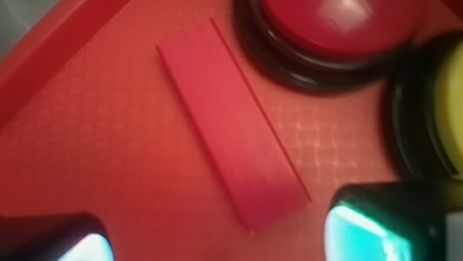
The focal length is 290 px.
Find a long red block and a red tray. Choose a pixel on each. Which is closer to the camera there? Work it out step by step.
Long red block: at (266, 188), depth ≈ 11.5 cm
Red tray: at (78, 125), depth ≈ 13.9 cm
Comparison: 11.5 < 13.9
Answer: long red block
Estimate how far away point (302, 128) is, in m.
0.130
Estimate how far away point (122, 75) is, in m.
0.141
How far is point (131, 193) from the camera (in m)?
0.132
